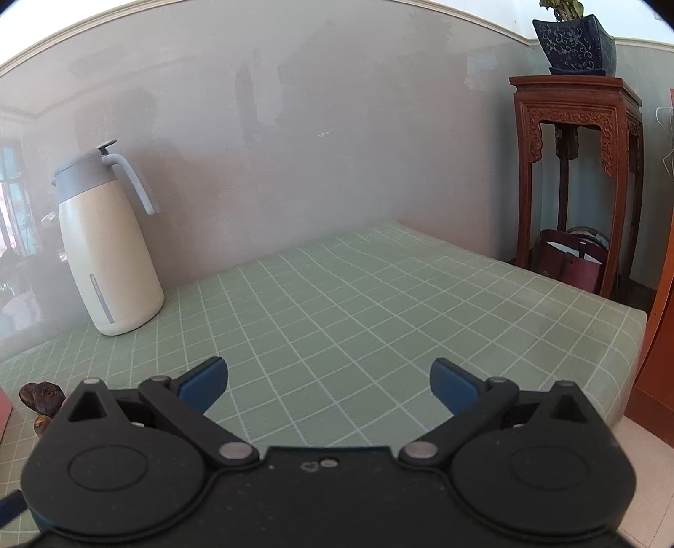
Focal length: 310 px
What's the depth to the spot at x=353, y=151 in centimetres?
58.6 centimeters
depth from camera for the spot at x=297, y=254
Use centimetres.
53.5 centimeters
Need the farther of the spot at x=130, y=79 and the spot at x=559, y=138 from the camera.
the spot at x=559, y=138
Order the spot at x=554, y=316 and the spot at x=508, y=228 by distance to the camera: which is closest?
the spot at x=554, y=316
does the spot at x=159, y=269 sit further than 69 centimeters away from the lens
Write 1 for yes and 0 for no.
0
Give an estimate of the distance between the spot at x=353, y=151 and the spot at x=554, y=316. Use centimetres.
47.9 centimeters
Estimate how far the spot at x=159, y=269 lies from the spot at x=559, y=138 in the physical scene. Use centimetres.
110.9 centimeters
